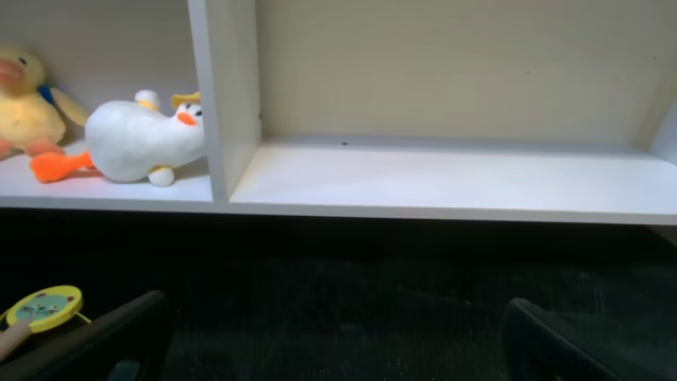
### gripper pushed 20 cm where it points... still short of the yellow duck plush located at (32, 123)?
yes

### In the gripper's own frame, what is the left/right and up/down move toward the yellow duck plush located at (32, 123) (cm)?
left 34.1 cm / down 3.7 cm

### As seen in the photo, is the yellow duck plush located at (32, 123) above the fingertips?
yes

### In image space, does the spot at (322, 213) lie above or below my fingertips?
above

